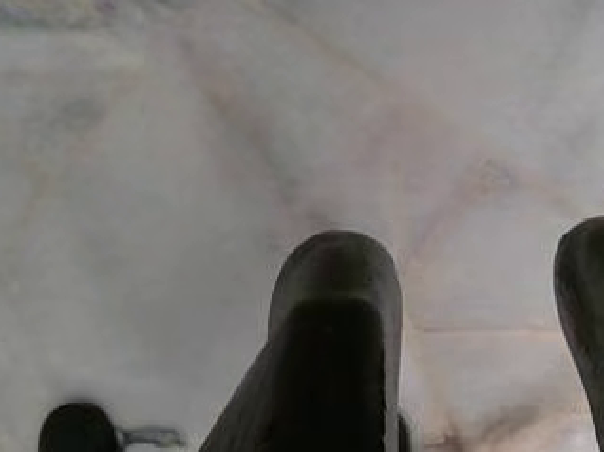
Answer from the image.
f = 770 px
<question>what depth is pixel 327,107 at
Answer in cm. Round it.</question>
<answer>Roughly 68 centimetres</answer>
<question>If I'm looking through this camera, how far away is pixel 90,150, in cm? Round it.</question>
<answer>Roughly 72 centimetres</answer>
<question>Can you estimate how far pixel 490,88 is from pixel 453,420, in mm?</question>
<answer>Roughly 287 millimetres</answer>
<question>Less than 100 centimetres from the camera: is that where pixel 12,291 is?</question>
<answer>Yes</answer>
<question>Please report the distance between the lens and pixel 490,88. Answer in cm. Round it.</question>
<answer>Roughly 66 centimetres</answer>
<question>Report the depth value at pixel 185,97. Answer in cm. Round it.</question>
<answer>Roughly 71 centimetres</answer>
